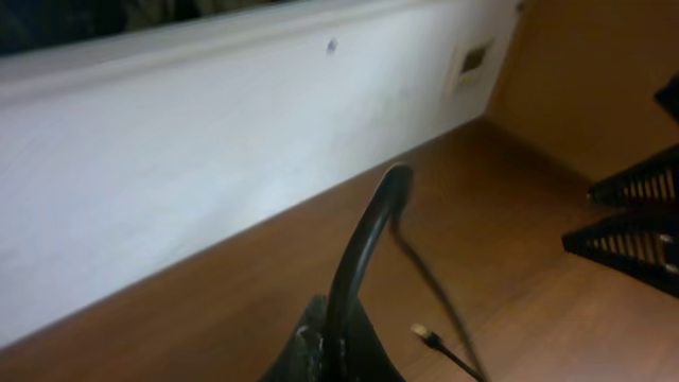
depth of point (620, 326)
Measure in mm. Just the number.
595

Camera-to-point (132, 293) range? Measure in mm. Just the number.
606

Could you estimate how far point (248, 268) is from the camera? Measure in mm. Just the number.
650

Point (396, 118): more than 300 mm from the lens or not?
yep

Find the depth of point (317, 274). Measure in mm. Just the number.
647

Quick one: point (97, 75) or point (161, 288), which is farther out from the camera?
point (161, 288)

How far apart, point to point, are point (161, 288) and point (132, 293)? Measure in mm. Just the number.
50

